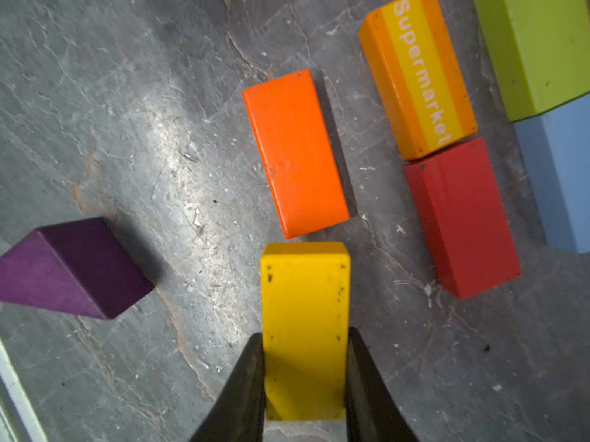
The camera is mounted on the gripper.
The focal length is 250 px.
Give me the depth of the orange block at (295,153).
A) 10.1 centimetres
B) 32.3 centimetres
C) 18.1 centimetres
A
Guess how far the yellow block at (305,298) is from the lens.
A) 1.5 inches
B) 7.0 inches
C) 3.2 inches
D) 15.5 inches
C
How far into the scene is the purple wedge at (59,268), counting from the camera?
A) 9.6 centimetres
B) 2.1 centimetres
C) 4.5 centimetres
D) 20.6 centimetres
A
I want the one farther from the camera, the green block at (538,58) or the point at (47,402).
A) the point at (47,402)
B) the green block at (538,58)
A
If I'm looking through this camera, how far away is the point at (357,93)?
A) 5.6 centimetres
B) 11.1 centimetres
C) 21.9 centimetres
B
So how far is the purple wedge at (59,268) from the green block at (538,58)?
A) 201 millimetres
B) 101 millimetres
A
